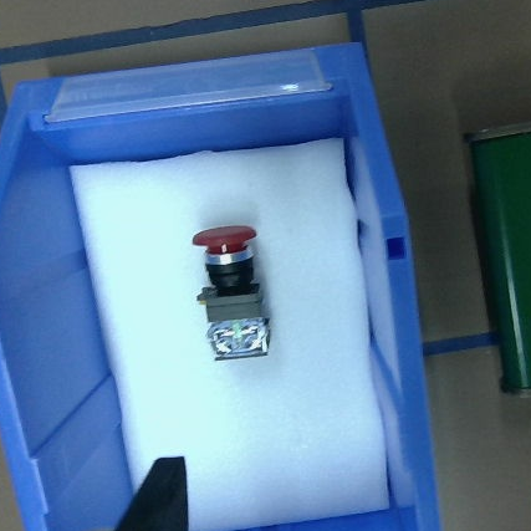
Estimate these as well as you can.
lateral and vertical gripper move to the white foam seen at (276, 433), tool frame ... 4.5 cm to the left; 8.2 cm down.
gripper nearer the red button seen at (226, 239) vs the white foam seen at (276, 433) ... The red button.
